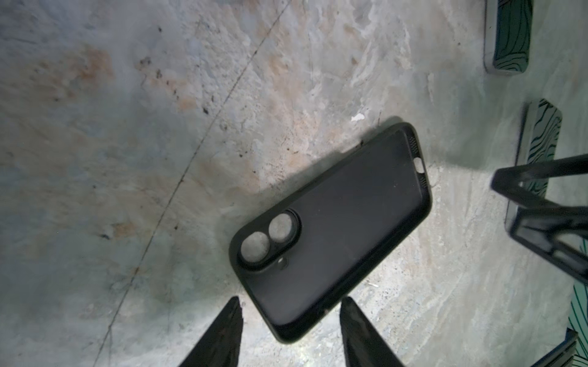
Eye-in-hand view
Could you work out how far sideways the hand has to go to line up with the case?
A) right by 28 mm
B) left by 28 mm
A
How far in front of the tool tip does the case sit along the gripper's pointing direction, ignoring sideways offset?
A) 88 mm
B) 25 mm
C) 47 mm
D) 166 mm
C
